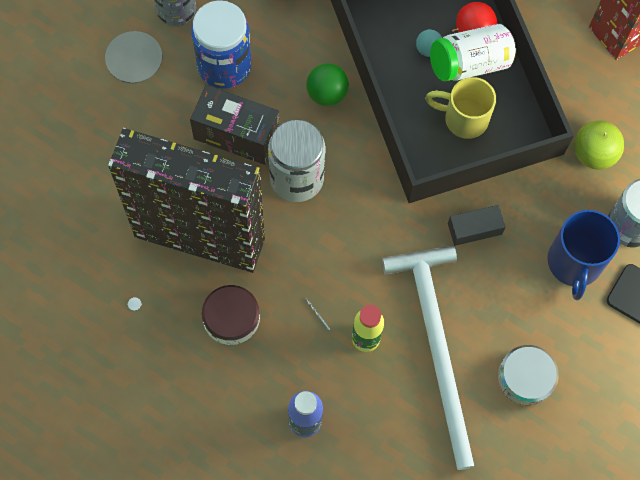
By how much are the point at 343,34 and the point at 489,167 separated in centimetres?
33.7

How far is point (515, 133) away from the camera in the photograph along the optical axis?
2024mm

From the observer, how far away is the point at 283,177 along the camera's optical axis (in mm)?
1893

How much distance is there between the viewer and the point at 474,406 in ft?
6.184

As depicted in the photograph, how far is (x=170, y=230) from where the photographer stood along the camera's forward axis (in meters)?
1.870

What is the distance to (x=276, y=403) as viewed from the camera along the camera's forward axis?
1882 millimetres

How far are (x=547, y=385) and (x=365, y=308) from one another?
0.296 meters

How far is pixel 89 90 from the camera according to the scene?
2.039m

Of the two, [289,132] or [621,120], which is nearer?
[289,132]

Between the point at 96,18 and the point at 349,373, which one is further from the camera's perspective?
the point at 96,18

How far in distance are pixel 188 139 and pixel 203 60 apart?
13.0 cm

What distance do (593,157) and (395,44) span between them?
0.369m

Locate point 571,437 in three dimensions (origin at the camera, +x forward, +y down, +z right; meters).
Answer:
(1.873, 0.288, 0.367)

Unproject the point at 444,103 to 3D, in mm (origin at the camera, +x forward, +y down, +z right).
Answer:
(2038, -217, 198)

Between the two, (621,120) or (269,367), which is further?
(621,120)

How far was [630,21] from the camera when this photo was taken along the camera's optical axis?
1.961m

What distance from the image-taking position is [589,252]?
1961 millimetres
